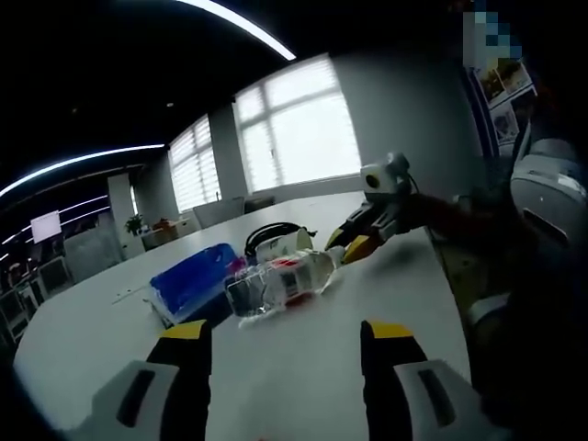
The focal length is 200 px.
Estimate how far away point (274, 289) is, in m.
0.23
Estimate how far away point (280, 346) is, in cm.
16.9
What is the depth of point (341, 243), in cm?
32.3
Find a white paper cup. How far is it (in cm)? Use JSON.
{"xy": [278, 247], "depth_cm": 31.4}
